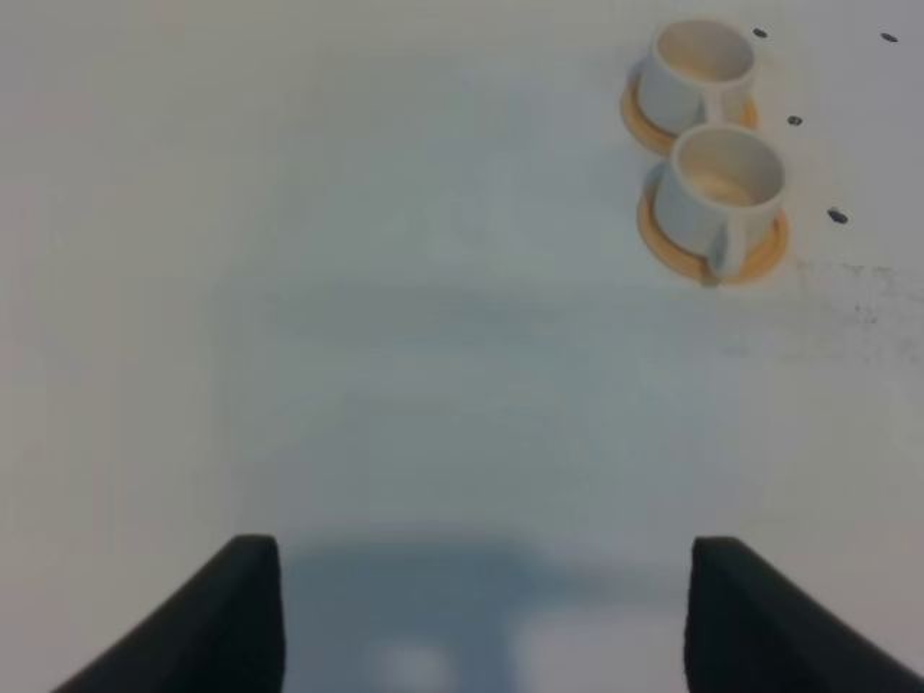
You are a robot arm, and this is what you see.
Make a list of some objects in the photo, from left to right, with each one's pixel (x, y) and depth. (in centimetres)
round wooden coaster: [660, 142], 45.9 cm
white cup: [695, 71], 47.4 cm
white cup: [721, 189], 42.9 cm
round wooden coaster: [768, 253], 41.8 cm

